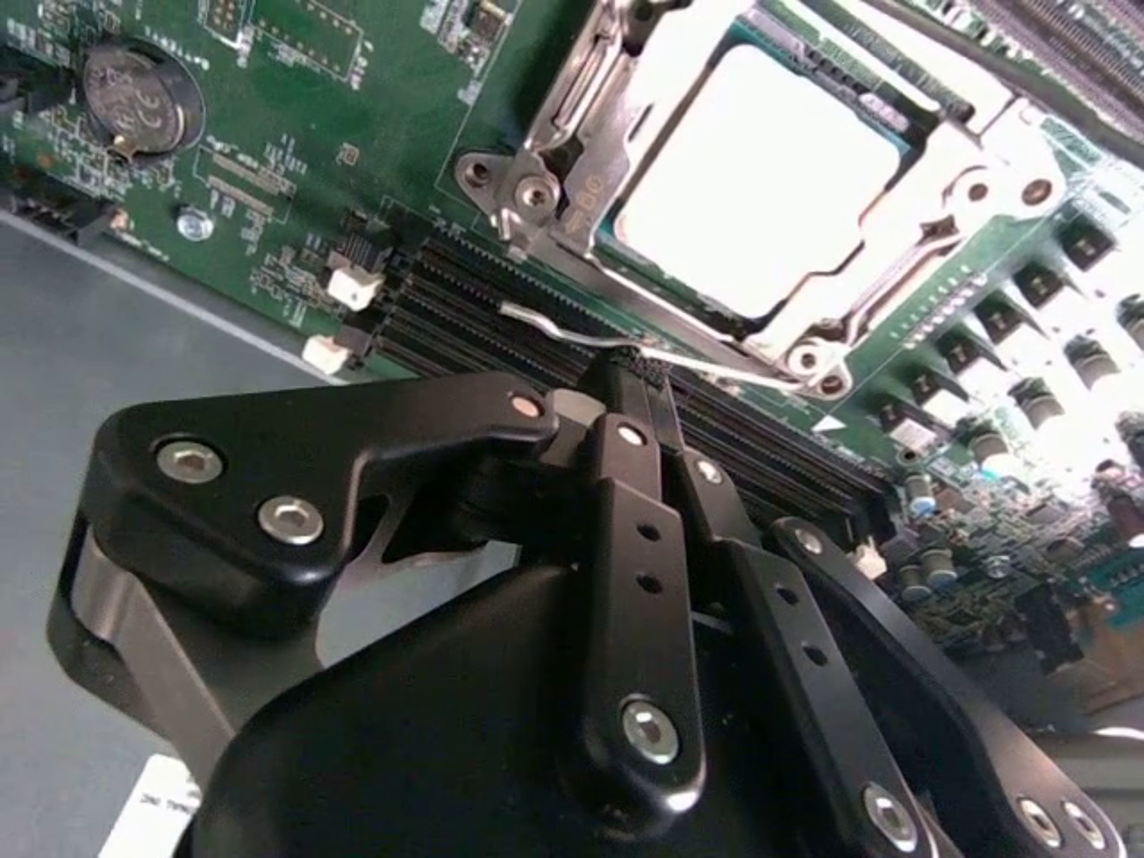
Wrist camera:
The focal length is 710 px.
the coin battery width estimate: 23 mm.
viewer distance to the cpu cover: 132 mm.
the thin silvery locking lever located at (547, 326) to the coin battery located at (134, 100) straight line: 95 mm.
